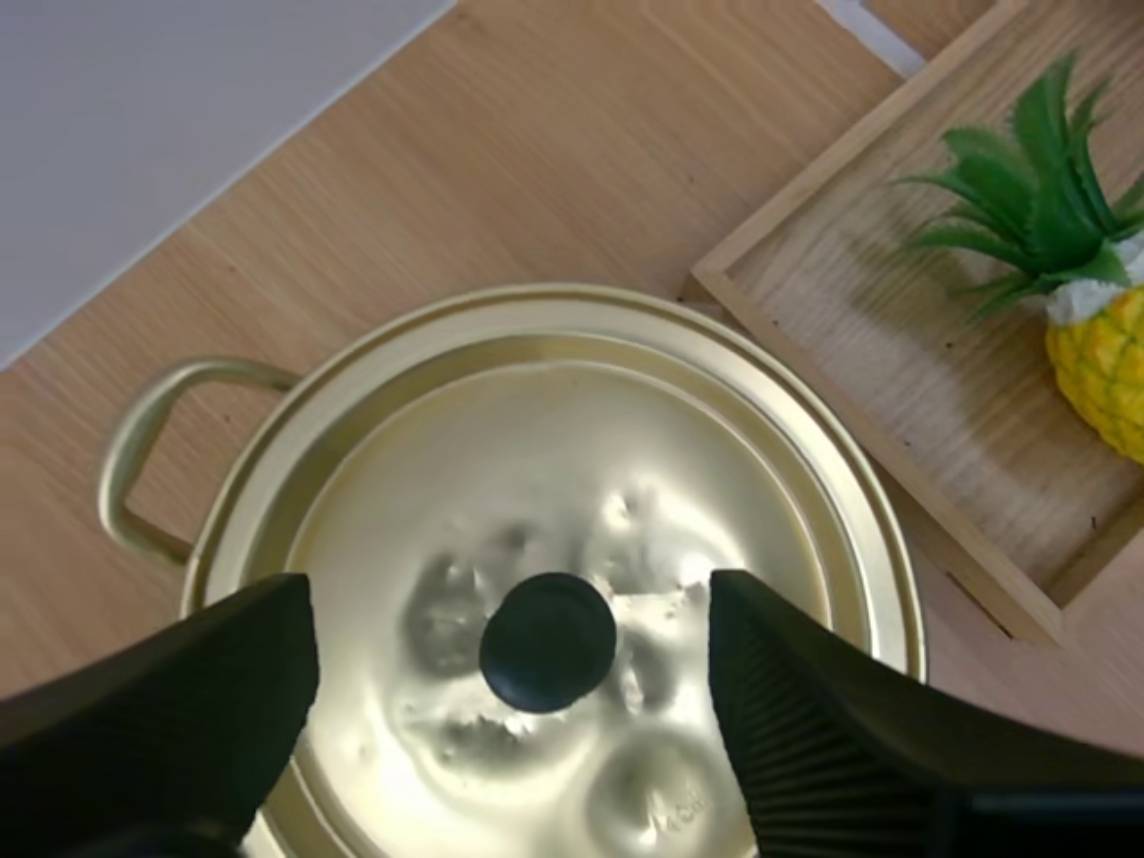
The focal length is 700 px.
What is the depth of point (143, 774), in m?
0.07
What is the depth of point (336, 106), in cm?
26.5
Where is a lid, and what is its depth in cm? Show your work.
Pixel: (588, 447)
Endpoints: (186, 571), (910, 571)
Span in the image = 910 - 186 = 724 px
Real span ≈ 16.7 cm
Depth = focal length × real span / span in the image = 700 × 16.7 / 724 = 16.1 cm
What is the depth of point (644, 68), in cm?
26.5
